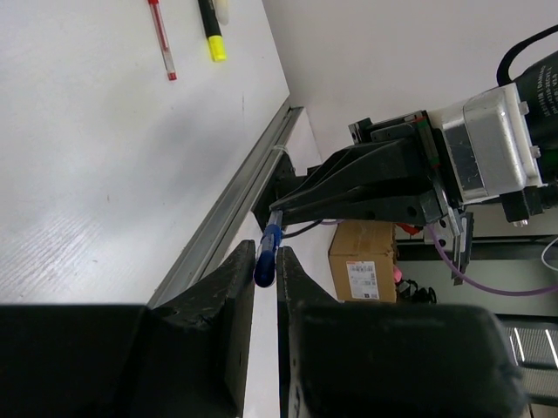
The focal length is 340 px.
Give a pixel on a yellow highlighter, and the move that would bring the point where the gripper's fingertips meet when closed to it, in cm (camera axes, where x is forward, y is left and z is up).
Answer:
[212,30], offset (33.1, 8.8, 27.4)

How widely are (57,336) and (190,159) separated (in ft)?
1.38

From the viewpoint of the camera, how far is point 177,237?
1.324 feet

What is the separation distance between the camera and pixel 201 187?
0.46 m

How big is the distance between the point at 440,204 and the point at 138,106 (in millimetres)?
311

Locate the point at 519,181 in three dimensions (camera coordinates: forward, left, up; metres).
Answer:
(0.141, -0.100, 0.013)

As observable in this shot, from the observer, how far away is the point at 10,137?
0.808 ft

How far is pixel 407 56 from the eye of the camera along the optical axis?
0.70 meters

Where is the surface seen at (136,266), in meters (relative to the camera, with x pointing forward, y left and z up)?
(0.345, 0.144, -0.056)

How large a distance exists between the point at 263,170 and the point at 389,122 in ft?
1.35

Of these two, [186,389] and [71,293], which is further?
[71,293]

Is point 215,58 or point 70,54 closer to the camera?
point 70,54

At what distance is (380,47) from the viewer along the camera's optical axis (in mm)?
706

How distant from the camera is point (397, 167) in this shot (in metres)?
0.20

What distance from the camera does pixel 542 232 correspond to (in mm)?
2546

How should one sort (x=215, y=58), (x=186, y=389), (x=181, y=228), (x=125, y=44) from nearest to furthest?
(x=186, y=389)
(x=125, y=44)
(x=181, y=228)
(x=215, y=58)

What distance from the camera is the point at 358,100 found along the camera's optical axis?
2.596 ft

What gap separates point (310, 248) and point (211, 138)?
0.43 meters
